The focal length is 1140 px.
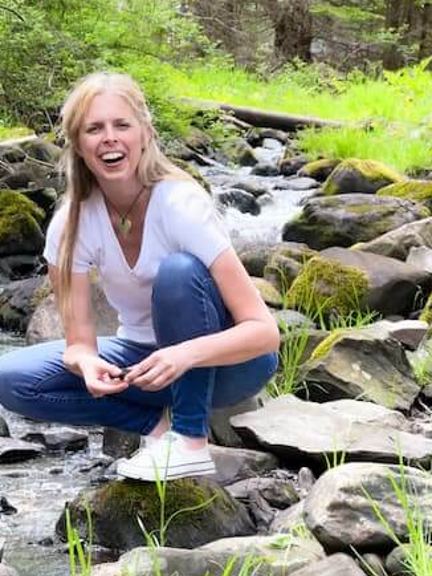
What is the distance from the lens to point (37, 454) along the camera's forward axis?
183 inches

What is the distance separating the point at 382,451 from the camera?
12.1 ft

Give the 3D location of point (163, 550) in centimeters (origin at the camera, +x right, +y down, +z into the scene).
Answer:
(-13, 66, 287)

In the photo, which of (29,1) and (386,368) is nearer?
(386,368)

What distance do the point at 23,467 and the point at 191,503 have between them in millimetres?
1223

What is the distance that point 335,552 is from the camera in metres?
3.03

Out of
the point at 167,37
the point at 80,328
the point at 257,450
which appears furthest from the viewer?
the point at 167,37

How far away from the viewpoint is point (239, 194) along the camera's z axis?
11.1m

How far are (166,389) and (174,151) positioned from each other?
31.2 feet

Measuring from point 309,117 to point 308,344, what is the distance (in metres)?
11.6

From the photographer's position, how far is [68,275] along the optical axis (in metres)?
3.46

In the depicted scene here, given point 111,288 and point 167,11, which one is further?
point 167,11

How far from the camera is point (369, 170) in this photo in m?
10.4

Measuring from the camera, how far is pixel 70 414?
3.67 metres

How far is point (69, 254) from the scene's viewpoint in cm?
344

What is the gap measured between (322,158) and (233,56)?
10066mm

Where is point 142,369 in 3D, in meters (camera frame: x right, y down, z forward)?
(-0.20, 0.23, 3.14)

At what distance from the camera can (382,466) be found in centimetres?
314

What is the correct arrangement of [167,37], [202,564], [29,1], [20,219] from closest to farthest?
[202,564], [20,219], [29,1], [167,37]

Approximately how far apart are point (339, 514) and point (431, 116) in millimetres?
11971

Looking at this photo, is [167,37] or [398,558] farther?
[167,37]

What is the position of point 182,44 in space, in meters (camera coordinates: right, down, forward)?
(-0.51, -3.69, 17.24)

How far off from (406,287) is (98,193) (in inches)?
121
